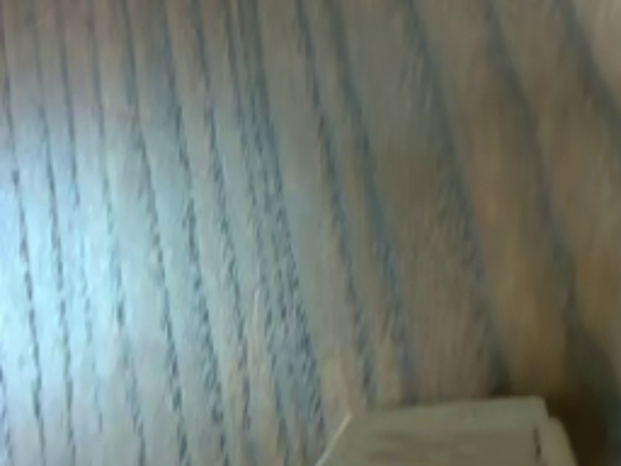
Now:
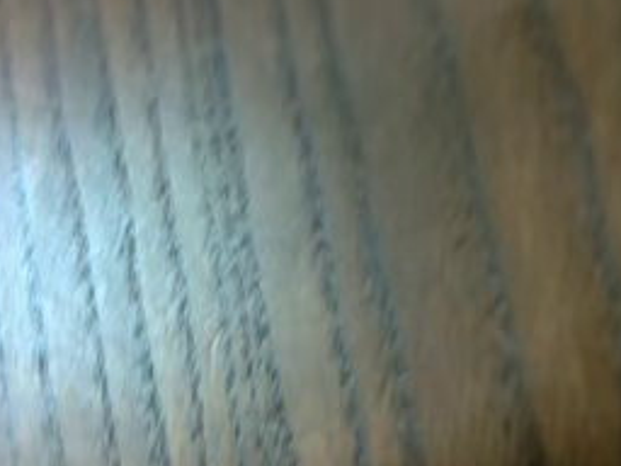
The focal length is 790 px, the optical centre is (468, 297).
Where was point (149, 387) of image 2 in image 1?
[204, 329]
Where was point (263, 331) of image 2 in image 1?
[294, 283]
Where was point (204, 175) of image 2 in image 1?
[249, 165]
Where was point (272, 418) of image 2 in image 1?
[301, 350]
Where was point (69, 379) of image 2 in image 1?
[141, 324]
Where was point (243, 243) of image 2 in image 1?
[278, 217]
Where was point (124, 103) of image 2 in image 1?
[188, 111]
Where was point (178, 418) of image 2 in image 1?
[227, 352]
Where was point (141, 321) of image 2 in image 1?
[199, 278]
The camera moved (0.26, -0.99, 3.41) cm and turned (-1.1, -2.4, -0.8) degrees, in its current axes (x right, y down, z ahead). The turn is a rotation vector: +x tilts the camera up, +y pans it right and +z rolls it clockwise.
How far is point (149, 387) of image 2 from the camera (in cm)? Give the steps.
Same point in image 1: (204, 329)
Lens distortion: small
Without the rotation = (204, 329) rotated by (1.1, 2.4, 0.8) degrees = (240, 310)
Parallax in x = 240 − 149 = 91 px
Pixels from centre = 240 − 468 = -228 px
Depth = (focal length × move right − pixels from centre × move ahead) ÷ parallax = (790 × 0.26 − (-228) × 3.41) ÷ 91 = (205.4 − (-777.48)) ÷ 91 = 982.88 ÷ 91 = 10.8 cm
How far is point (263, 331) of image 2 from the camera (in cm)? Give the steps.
Same point in image 1: (294, 283)
Lens distortion: small
Without the rotation = (294, 283) rotated by (1.1, 2.4, 0.8) degrees = (329, 266)
Parallax in x = 329 − 263 = 66 px
Pixels from centre = 329 − 468 = -139 px
Depth = (focal length × move right − pixels from centre × move ahead) ÷ parallax = (790 × 0.26 − (-139) × 3.41) ÷ 66 = (205.4 − (-473.99)) ÷ 66 = 679.39 ÷ 66 = 10.3 cm
